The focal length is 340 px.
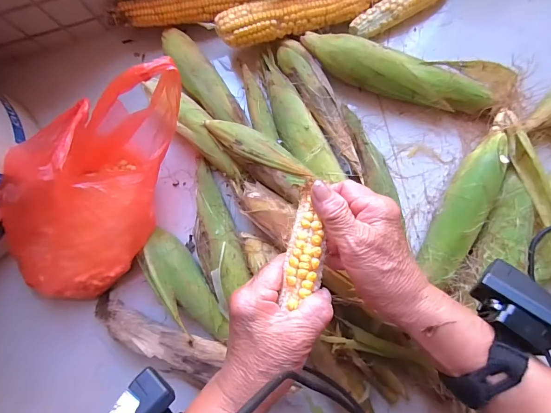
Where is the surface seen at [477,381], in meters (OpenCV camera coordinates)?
(0.129, 0.112, 0.216)

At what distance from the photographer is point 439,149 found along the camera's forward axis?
0.442 metres

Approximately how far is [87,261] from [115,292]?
6.6 cm

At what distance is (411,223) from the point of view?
43.5 cm

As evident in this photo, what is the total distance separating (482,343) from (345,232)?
0.113 meters

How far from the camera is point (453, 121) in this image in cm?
44.3

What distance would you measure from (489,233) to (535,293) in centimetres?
16.9

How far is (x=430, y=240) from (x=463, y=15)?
312mm

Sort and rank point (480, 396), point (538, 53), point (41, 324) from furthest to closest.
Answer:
1. point (41, 324)
2. point (538, 53)
3. point (480, 396)

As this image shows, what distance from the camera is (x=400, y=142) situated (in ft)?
1.465

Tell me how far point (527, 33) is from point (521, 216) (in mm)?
255

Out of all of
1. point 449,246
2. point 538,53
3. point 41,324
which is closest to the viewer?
point 449,246

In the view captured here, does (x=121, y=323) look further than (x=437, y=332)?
Yes

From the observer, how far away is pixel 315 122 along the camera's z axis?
0.415 meters

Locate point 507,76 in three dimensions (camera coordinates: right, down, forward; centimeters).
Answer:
(28.9, -16.3, 42.1)

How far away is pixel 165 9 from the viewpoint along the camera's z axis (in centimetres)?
43.5

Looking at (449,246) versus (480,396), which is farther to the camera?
(449,246)

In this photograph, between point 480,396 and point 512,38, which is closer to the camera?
point 480,396

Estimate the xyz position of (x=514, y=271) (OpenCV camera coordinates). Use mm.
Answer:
(173, 47, 244)

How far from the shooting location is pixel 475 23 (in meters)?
0.453

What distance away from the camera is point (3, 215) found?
1.321 feet

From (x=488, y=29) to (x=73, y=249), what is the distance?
1.975ft

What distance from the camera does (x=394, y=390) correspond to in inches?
15.37
